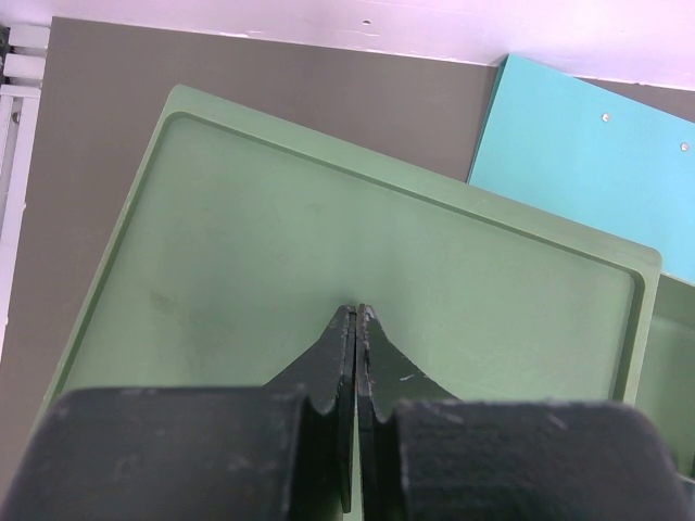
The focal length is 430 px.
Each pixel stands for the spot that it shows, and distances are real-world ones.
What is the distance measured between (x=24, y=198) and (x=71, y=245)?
0.207 ft

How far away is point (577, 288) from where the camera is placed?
0.524 feet

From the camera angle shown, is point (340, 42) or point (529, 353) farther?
point (340, 42)

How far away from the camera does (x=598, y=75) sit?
1.371 feet

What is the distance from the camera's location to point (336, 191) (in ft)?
0.501

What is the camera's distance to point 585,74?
417mm

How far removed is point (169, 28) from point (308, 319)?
0.355 metres

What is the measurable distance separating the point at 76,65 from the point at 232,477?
44.6cm

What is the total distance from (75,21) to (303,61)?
7.90 inches

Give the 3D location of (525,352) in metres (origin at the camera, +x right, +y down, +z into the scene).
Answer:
(0.063, 0.033, 0.154)

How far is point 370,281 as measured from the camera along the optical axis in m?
0.151

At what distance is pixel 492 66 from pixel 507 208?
0.311 meters

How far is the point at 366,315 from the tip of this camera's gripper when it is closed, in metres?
0.012

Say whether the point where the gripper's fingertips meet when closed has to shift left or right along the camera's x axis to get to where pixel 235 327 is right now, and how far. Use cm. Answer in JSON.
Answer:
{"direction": "left", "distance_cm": 4.1}

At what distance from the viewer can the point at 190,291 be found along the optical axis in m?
0.145

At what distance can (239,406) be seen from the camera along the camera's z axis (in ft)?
0.111

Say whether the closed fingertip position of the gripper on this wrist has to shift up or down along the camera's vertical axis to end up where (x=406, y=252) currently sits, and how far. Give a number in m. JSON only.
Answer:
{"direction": "up", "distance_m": 0.022}

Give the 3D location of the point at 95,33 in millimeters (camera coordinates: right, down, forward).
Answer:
(-227, -201, 368)

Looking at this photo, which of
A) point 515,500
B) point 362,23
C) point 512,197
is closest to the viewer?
point 515,500

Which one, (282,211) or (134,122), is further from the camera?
(134,122)

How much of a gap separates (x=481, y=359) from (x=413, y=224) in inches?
2.16

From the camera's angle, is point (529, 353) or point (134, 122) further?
point (134, 122)

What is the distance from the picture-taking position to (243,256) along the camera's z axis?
0.148 m

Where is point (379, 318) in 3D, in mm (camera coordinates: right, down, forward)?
(9, 20, 150)

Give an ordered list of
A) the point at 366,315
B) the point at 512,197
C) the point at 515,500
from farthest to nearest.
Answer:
the point at 512,197 > the point at 366,315 > the point at 515,500

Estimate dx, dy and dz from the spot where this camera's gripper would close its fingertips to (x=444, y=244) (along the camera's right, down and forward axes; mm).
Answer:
(32, -25, 5)

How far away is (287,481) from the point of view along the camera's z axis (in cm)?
3.3
